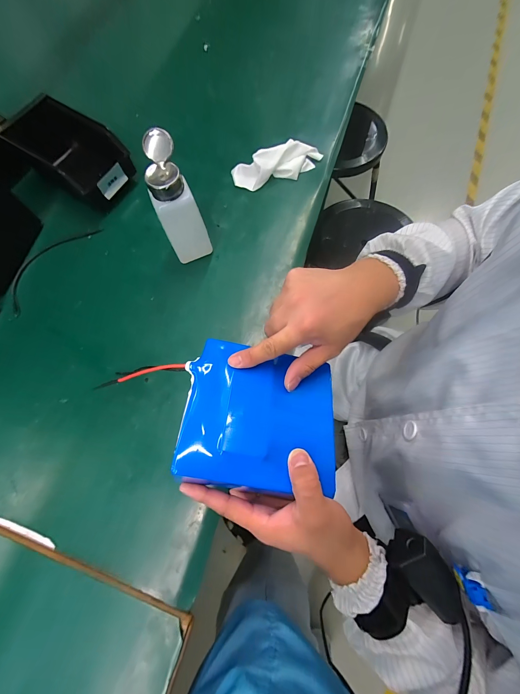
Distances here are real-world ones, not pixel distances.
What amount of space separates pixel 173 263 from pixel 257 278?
13.0 centimetres

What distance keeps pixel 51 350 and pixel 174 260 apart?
21.3 cm

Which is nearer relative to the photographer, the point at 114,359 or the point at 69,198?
the point at 114,359

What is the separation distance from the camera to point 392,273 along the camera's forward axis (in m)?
0.267

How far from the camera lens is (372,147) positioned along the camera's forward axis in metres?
0.783

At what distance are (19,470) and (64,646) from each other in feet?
0.625

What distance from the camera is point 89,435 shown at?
342mm

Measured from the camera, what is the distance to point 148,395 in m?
0.351

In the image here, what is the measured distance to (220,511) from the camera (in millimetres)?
239

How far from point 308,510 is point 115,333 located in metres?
0.328

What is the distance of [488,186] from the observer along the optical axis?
144.2 cm

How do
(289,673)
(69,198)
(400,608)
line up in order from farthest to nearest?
(69,198) > (289,673) > (400,608)

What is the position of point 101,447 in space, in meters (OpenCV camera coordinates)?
(-0.200, 0.126, 0.338)

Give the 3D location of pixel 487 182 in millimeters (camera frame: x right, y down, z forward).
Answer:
(1210, -873, 1424)

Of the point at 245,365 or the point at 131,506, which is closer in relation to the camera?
the point at 245,365

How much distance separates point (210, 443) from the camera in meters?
0.242

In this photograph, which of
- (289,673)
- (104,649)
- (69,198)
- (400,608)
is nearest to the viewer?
(400,608)

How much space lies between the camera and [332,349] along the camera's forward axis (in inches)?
10.28

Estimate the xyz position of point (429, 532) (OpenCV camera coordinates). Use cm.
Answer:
(16.0, 17.5, 25.3)

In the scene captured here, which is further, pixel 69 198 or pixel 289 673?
pixel 69 198

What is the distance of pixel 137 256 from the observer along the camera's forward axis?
41.7 cm

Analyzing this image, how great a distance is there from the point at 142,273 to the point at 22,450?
0.280 meters

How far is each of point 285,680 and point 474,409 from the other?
0.368 m
